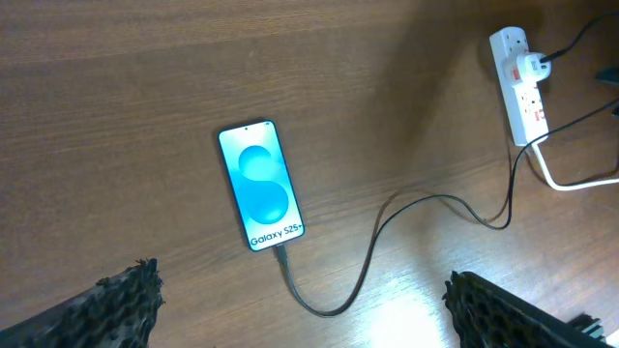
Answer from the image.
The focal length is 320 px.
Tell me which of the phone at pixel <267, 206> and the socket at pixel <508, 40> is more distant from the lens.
socket
